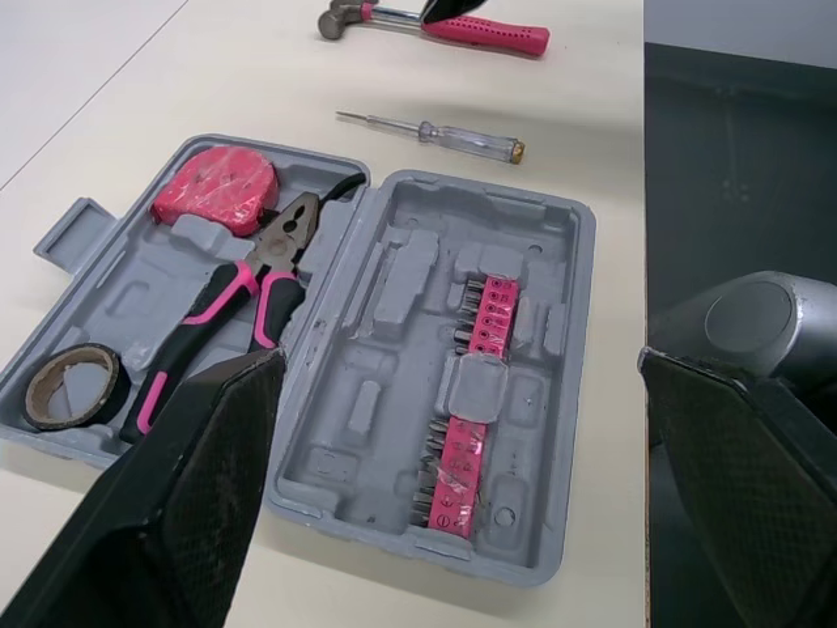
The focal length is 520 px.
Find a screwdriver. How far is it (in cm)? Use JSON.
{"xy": [504, 149], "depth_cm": 33.4}
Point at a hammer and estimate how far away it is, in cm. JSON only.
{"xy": [527, 39], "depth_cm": 39.1}
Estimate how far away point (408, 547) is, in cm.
18.6
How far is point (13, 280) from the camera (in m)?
0.273
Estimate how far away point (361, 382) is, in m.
0.233
